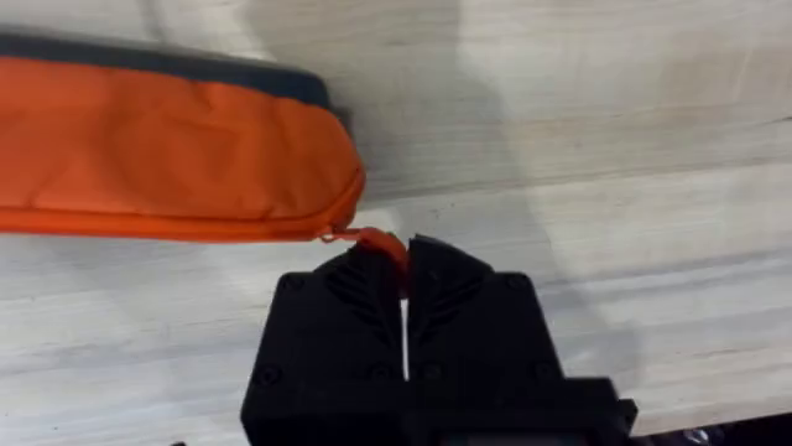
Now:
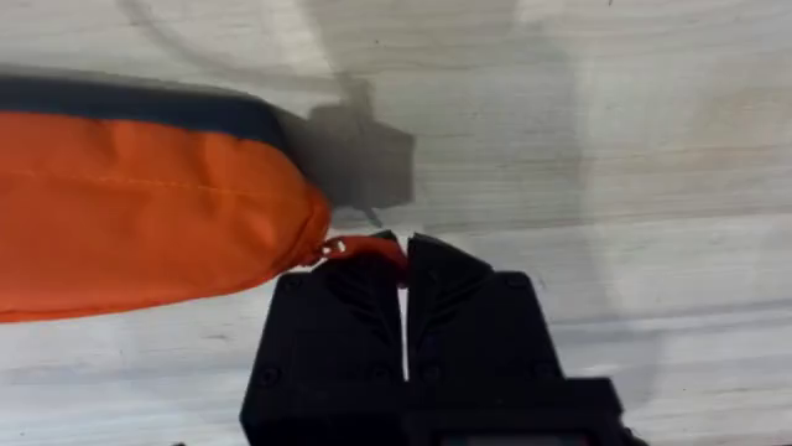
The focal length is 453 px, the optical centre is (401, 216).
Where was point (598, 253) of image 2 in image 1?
[592, 209]
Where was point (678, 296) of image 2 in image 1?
[663, 252]
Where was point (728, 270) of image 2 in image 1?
[702, 224]
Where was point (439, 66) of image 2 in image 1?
[459, 38]
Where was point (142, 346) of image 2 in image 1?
[186, 318]
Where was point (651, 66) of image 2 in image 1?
[623, 37]
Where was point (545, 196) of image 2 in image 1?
[545, 154]
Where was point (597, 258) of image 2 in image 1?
[591, 214]
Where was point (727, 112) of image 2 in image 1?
[685, 75]
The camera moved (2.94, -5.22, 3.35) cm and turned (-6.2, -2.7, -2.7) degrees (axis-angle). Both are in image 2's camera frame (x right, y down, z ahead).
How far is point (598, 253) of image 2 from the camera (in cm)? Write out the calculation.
Match in image 1: (592, 209)
Lens distortion: small
With the camera's turn undone = (592, 209) rotated by (6.2, 2.7, 2.7) degrees = (620, 169)
Parallax in y = 169 − 253 = -84 px
Pixels from centre = 169 − 216 = -47 px
Depth = (focal length × move down − pixels from centre × move ahead) / parallax = (453 × (-5.22) − (-47) × 3.35) / (-84) = (-2364.66 − (-157.45)) / (-84) = -2207.21 / (-84) = 26.3 cm
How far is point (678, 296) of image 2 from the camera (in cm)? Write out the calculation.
Match in image 1: (663, 252)
Lens distortion: small
With the camera's turn undone = (663, 252) rotated by (6.2, 2.7, 2.7) degrees = (690, 216)
Parallax in y = 216 − 296 = -80 px
Pixels from centre = 216 − 216 = 0 px
Depth = (focal length × move down − pixels from centre × move ahead) / parallax = (453 × (-5.22) − 0 × 3.35) / (-80) = (-2364.66 − 0) / (-80) = -2364.66 / (-80) = 29.6 cm
